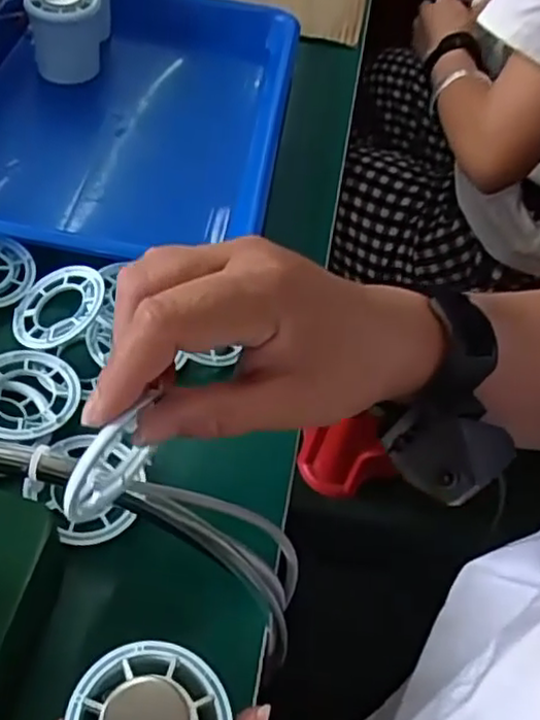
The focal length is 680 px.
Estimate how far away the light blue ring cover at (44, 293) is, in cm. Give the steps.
Edge pixels: (14, 336), (103, 278)
Real size ≈ 6.0 cm
Size in pixels = √((103 − 14)² + (336 − 278)²) = 106 px
Depth = focal length × real size ÷ size in pixels = 680 × 6.0 ÷ 106 = 38.5 cm
